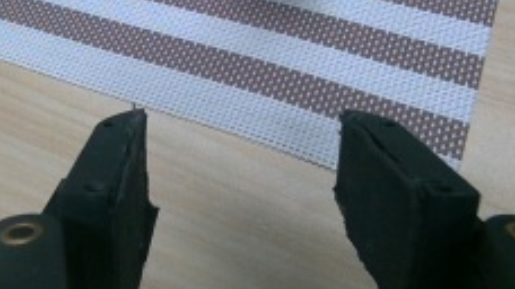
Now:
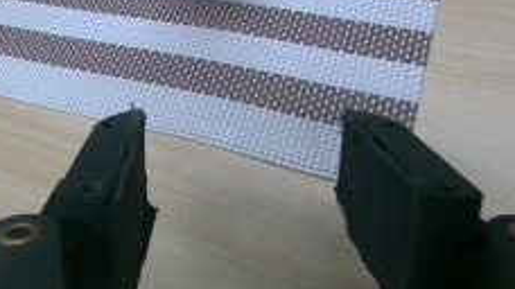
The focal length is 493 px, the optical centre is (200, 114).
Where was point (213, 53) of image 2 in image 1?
[267, 53]
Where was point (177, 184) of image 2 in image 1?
[232, 180]
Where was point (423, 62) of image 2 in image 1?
[475, 84]
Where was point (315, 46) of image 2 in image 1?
[371, 58]
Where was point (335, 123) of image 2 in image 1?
hidden
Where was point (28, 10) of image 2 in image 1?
out of view
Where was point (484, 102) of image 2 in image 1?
out of view
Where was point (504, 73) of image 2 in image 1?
out of view
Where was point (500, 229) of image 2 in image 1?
on the gripper
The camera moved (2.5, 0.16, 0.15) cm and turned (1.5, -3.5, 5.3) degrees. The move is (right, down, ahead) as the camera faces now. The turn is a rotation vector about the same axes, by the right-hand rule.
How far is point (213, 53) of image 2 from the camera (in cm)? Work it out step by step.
In image 1: (267, 53)
Lens distortion: small
With the camera's turn undone = (267, 53) rotated by (-1.5, 3.5, -5.3) degrees = (292, 58)
Disparity in x = 292 - 213 = 79 px
Pixels from centre = 292 - 200 = 92 px
Depth = (focal length * move right - pixels from centre * move ahead) / disparity = (493 * 2.5 - 92 * 0.15) / 79 = (1232.5 - 13.8) / 79 = 1218.7 / 79 = 15.4 cm
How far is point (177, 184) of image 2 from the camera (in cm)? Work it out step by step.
In image 1: (232, 180)
Lens distortion: small
With the camera's turn undone = (232, 180) rotated by (-1.5, 3.5, -5.3) degrees = (269, 189)
Disparity in x = 269 - 177 = 92 px
Pixels from centre = 269 - 200 = 69 px
Depth = (focal length * move right - pixels from centre * move ahead) / disparity = (493 * 2.5 - 69 * 0.15) / 92 = (1232.5 - 10.35) / 92 = 1222.15 / 92 = 13.3 cm
